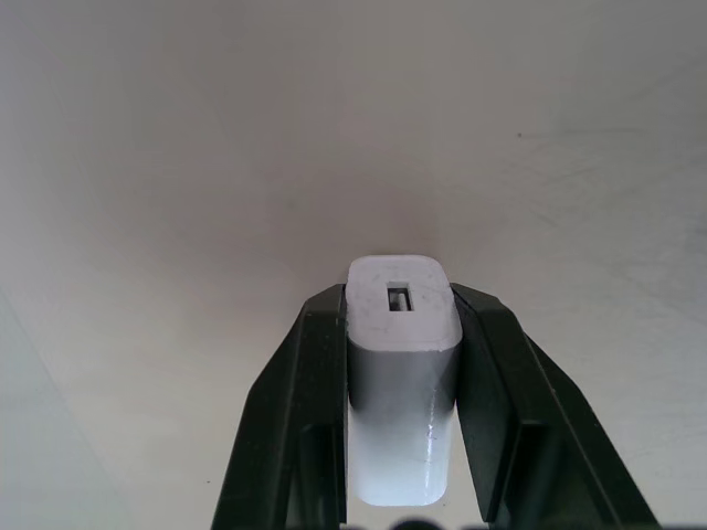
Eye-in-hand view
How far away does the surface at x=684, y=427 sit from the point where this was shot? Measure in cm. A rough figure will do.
13 cm from the camera.
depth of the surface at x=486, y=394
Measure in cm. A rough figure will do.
That's 7 cm.
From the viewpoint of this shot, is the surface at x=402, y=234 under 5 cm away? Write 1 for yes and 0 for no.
0
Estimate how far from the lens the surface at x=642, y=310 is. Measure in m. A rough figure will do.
Depth: 0.11 m.
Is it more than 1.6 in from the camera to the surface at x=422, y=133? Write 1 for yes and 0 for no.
1
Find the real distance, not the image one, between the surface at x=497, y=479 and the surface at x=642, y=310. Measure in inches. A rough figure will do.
They're about 3 in apart.
